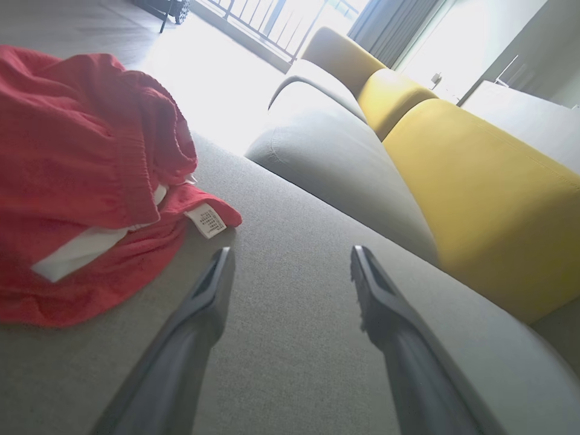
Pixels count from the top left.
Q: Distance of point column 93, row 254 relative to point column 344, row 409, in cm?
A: The actual distance between point column 344, row 409 and point column 93, row 254 is close to 21.8 cm.
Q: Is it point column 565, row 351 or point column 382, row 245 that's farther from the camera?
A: In terms of distance to the camera, between point column 565, row 351 and point column 382, row 245 the larger belongs to point column 565, row 351.
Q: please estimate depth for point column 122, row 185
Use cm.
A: From where the picture was taken, point column 122, row 185 is about 18.9 cm away.
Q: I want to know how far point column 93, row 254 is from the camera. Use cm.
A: The camera sees point column 93, row 254 at a depth of 17.6 cm.
